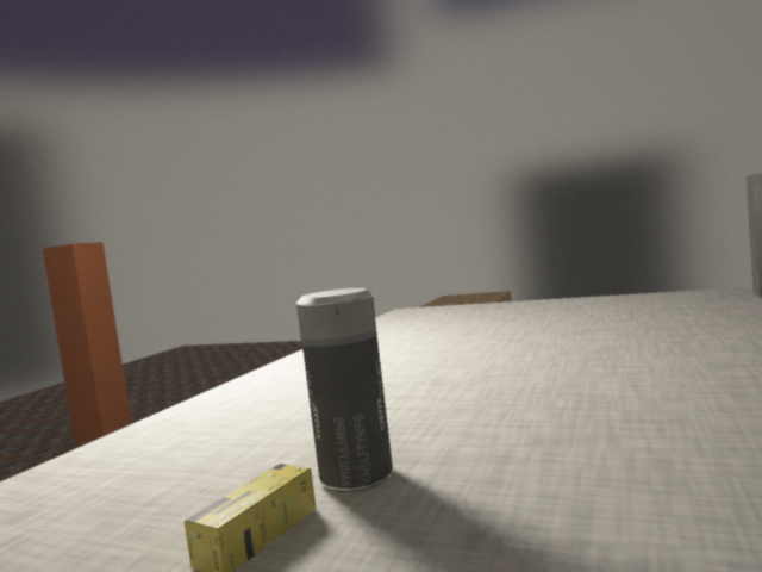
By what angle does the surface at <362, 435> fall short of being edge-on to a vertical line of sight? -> Around 0°
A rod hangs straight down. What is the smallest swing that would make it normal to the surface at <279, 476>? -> Around 0°
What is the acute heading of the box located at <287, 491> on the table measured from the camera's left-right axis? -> Around 59°
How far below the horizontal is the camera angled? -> Around 5°
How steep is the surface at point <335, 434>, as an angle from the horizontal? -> Around 90°
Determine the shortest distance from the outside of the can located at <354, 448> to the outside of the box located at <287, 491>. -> Around 2.0 centimeters
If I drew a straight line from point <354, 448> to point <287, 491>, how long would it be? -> Around 5.3 centimeters
